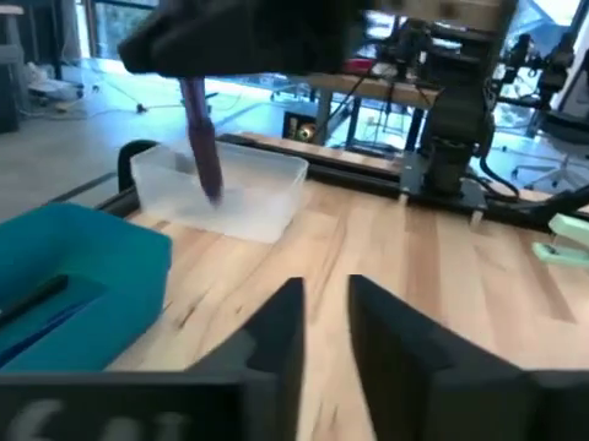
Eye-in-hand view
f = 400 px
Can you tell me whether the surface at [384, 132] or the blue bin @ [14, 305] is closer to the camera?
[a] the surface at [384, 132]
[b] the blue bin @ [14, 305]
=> b
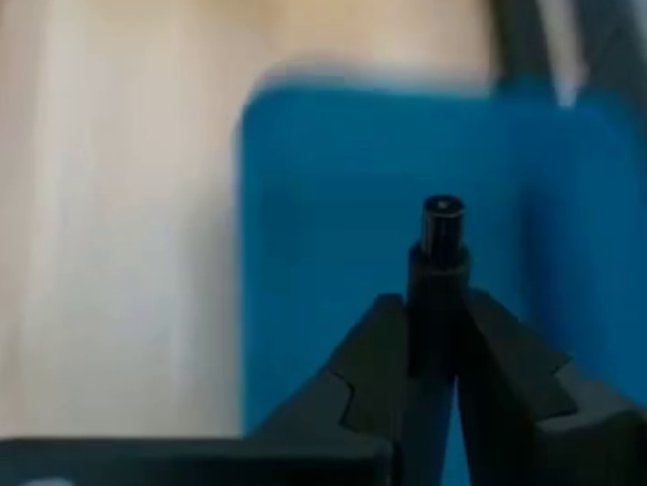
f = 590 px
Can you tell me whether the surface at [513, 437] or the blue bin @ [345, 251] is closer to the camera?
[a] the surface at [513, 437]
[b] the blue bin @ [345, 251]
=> a
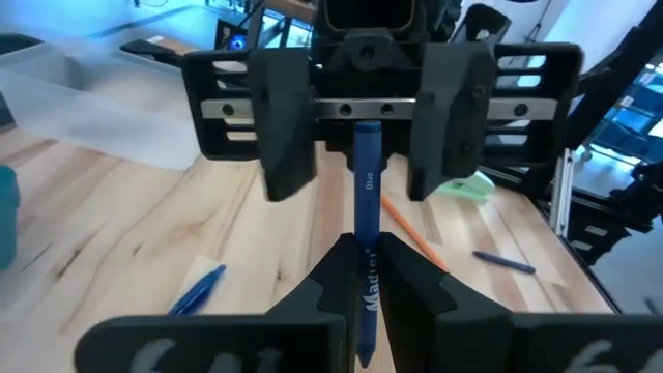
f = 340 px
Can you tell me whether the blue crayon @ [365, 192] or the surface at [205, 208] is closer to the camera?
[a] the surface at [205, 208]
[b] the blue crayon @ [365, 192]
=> b
